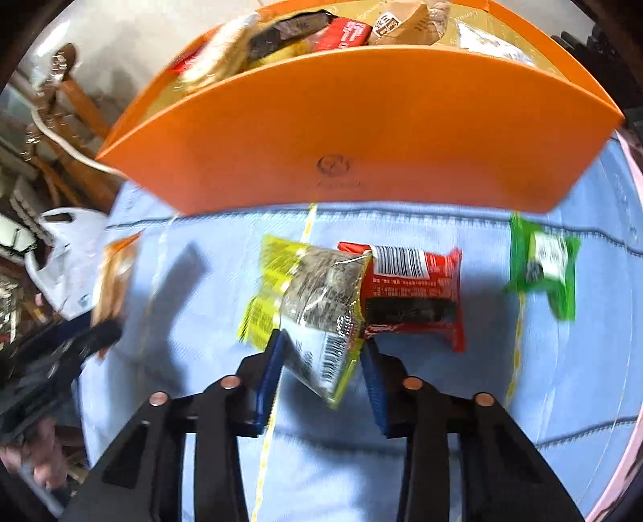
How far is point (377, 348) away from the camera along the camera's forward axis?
3.96 inches

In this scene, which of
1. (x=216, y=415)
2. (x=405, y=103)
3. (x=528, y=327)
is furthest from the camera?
(x=528, y=327)

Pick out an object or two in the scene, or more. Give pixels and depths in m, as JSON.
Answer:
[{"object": "yellow packet", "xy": [310, 305], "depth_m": 0.112}, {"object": "orange box", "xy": [362, 133], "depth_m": 0.106}]

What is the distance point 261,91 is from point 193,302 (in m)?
0.165

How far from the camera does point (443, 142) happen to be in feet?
0.330

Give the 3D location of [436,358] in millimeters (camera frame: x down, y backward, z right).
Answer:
(51, -130, 67)

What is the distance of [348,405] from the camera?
0.446 feet

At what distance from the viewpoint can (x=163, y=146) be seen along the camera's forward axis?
116 millimetres

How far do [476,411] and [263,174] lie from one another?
0.544 feet

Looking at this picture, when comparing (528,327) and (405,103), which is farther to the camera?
(528,327)

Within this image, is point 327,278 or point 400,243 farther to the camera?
point 400,243

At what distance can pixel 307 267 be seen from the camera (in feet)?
0.400

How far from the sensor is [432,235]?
151 mm

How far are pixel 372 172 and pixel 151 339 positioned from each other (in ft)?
0.765

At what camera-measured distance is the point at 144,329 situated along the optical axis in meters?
0.193

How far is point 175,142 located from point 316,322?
132 mm

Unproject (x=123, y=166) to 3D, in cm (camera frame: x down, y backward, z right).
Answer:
(-8.1, -13.0, -15.2)

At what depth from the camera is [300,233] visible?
0.176 metres
